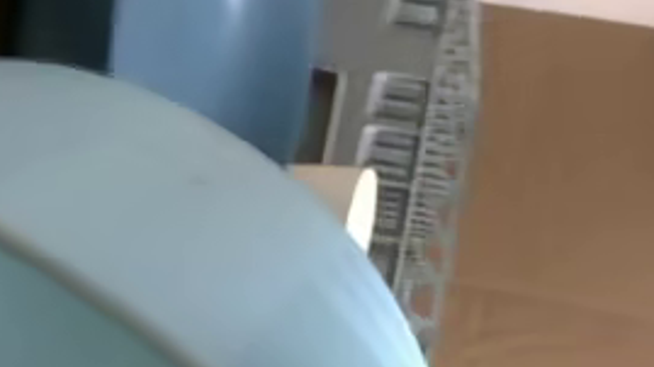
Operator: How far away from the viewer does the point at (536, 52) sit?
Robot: 111.1 centimeters
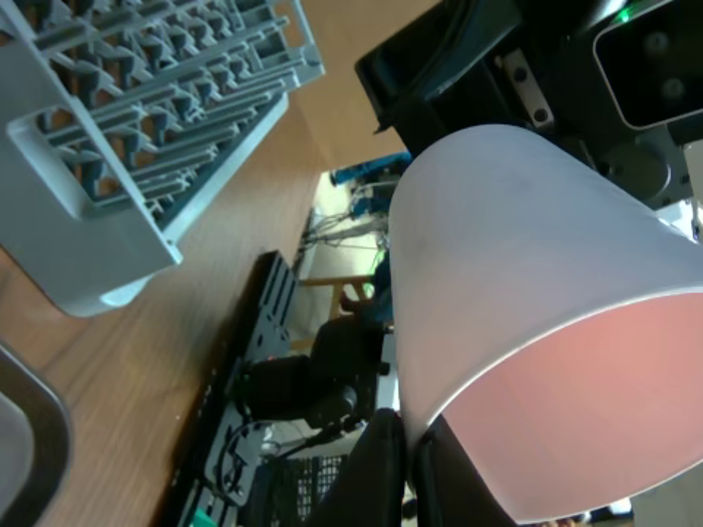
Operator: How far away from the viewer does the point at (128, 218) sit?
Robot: 29.9 centimeters
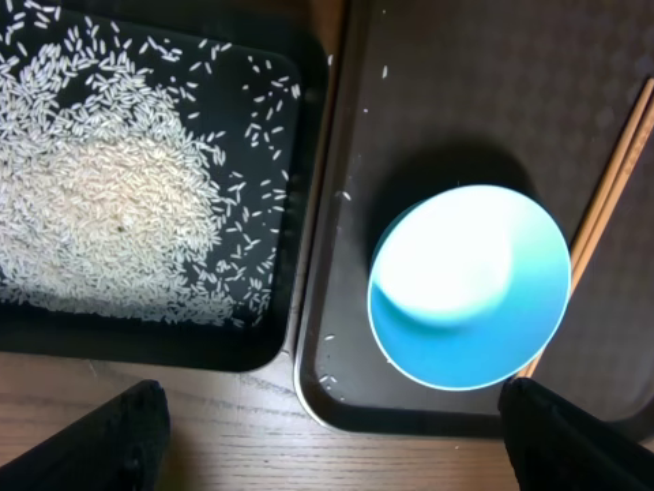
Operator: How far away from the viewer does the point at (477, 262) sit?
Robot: 29.1 centimeters
